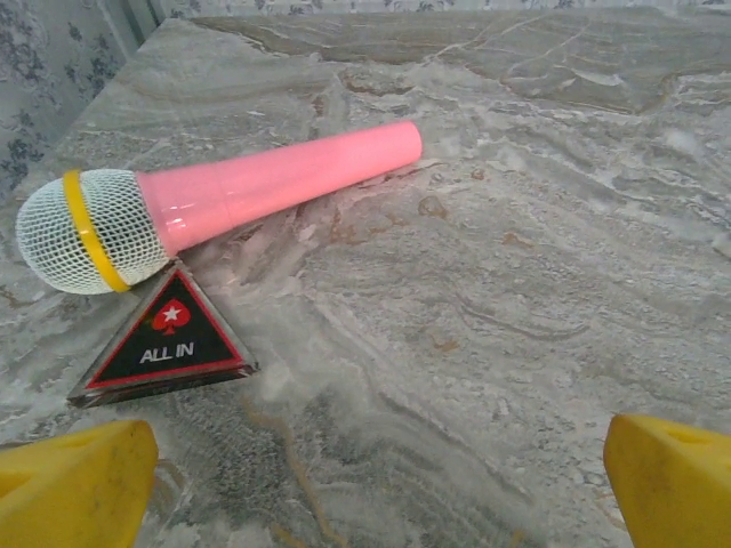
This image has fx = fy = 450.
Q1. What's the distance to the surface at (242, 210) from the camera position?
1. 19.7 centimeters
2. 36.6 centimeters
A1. 1.

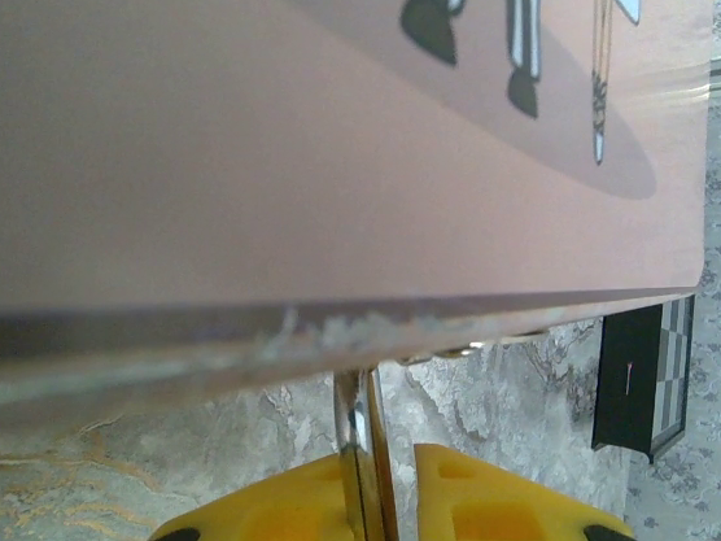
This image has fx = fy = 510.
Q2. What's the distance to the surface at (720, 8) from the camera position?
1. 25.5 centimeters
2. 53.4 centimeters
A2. 2.

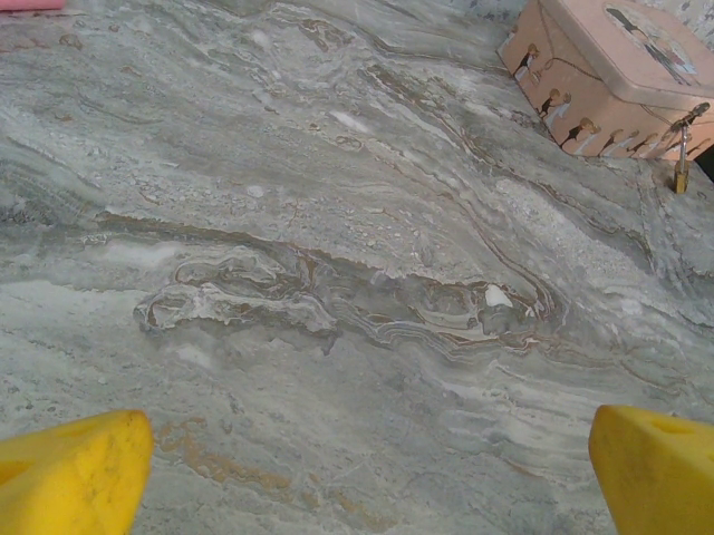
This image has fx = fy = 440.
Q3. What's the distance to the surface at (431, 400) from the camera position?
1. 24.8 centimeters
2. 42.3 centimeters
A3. 1.

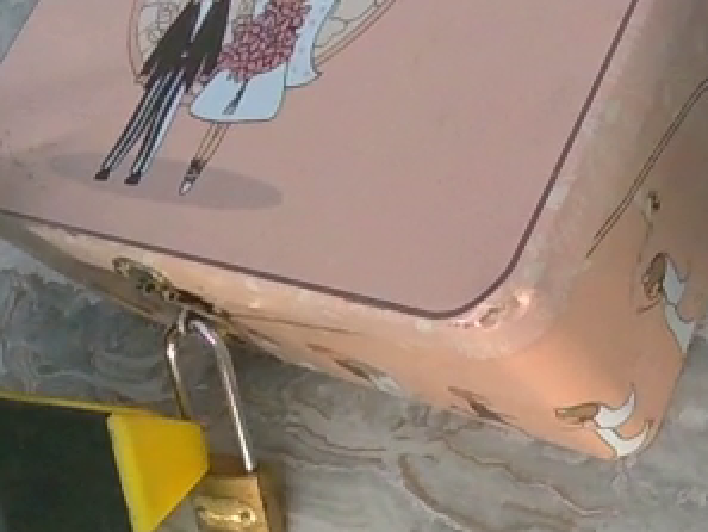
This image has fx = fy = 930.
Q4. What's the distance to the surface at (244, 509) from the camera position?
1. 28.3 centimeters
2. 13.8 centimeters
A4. 1.

